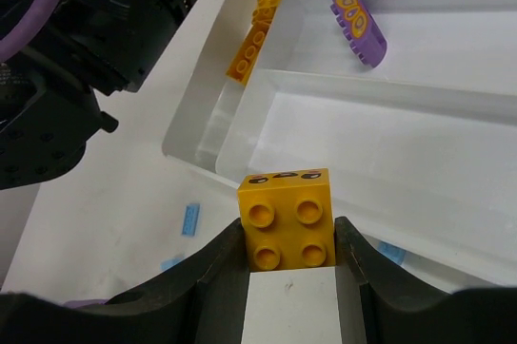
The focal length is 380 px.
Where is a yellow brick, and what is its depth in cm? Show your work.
Position in the image: (240, 69)
Endpoints: (235, 79), (263, 23)
Size in pixels = sqrt((263 - 235)^2 + (79 - 23)^2) = 63 px
Real size: about 6.1 cm
Distance = focal length * real size / size in pixels = 380 * 6.1 / 63 = 36.8 cm
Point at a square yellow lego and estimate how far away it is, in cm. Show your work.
Position in the image: (284, 206)
Endpoints: (282, 172), (290, 268)
Size in pixels = sqrt((290 - 282)^2 + (268 - 172)^2) = 96 px
Real size: about 3.5 cm
Distance = focal length * real size / size in pixels = 380 * 3.5 / 96 = 13.9 cm
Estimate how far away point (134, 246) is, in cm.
42.3
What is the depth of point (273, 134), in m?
0.344
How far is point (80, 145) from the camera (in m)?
0.219
